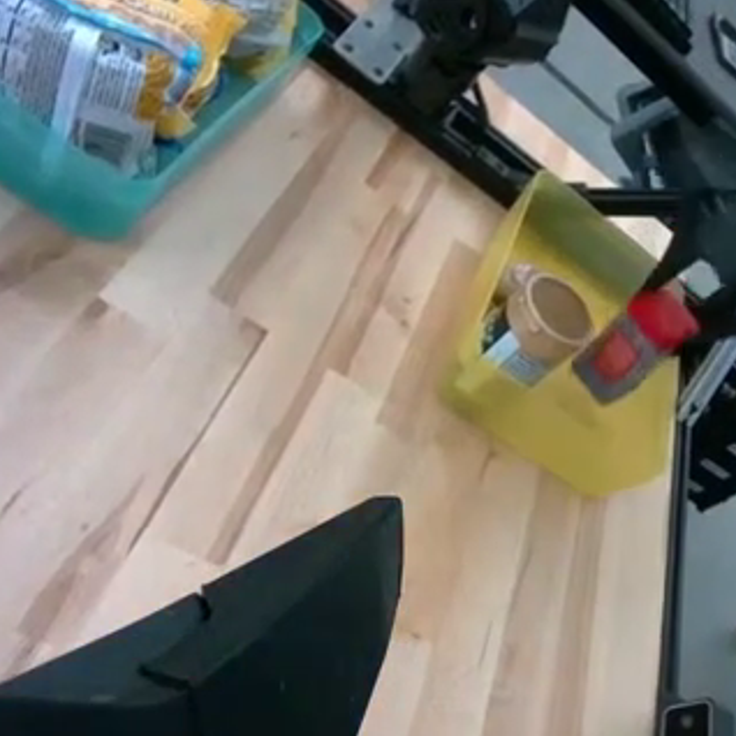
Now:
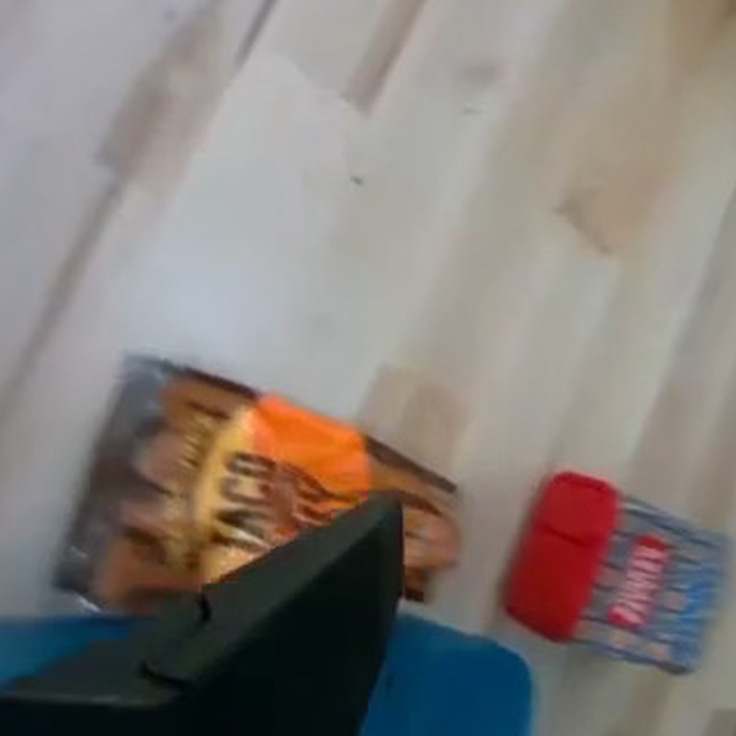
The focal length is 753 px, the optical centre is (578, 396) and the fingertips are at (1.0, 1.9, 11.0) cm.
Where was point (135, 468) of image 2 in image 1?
out of view
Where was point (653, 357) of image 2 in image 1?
[472, 715]
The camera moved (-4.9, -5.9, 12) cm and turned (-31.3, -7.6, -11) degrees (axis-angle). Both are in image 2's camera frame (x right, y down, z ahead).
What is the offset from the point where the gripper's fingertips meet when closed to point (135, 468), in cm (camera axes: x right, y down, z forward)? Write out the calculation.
Match in image 1: out of view, so can't triangulate
Estimated depth ≈ 23.3 cm
Right of the camera ≈ -13.9 cm
Down from the camera ≈ 2.3 cm
Offset = (right, down, depth) - fingertips = (-13.9, 2.3, 23.3) - (1.0, 1.9, 11.0) = (-14.9, 0.4, 12.3) cm
Between the fingers? no
